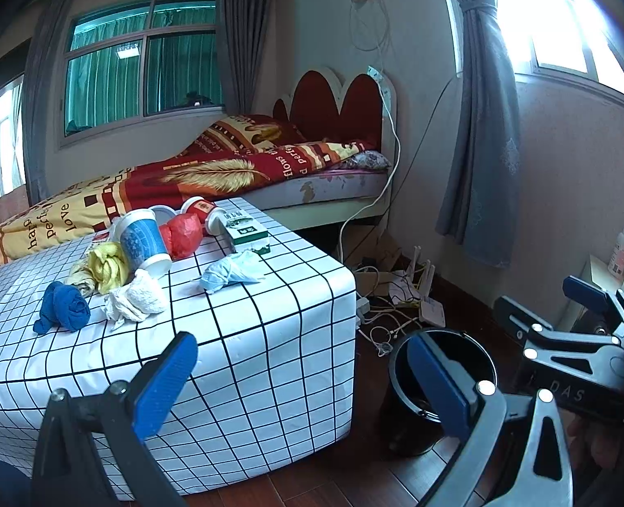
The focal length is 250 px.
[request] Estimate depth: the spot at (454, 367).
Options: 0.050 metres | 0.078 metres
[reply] 0.078 metres
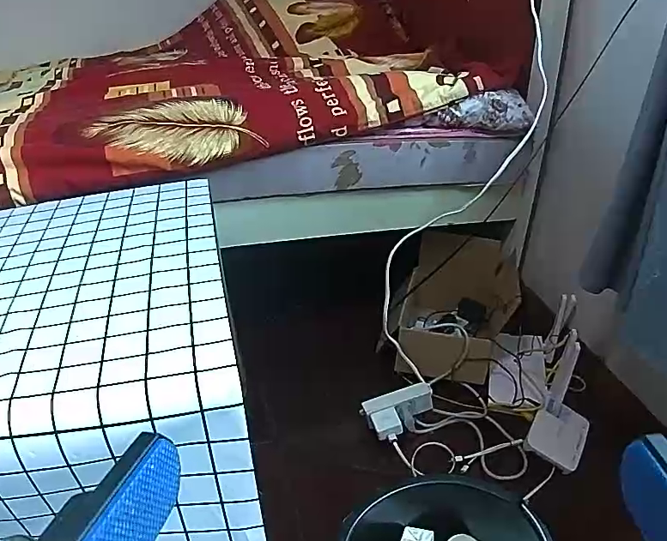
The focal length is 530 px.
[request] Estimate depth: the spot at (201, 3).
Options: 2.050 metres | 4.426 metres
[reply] 2.050 metres
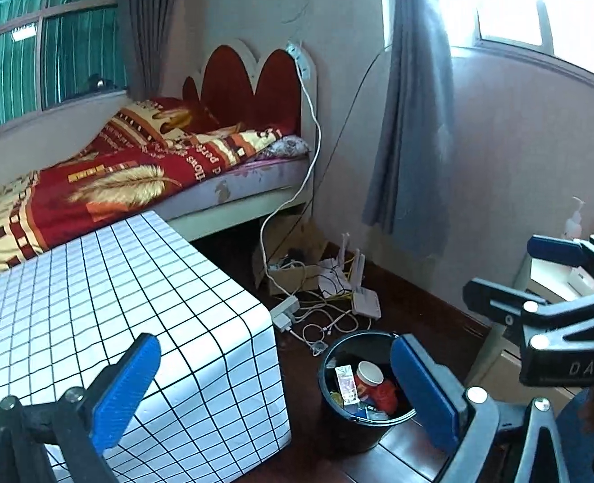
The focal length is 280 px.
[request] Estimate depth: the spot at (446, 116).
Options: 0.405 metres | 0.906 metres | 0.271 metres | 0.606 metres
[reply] 0.606 metres
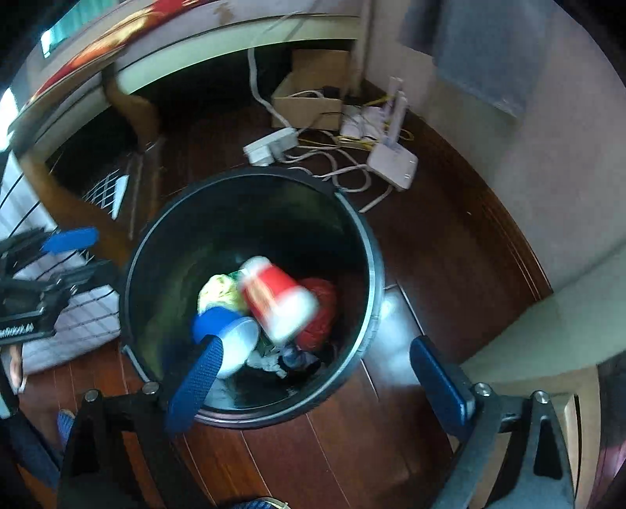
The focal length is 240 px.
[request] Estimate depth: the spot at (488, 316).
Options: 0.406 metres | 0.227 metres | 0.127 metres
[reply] 0.406 metres
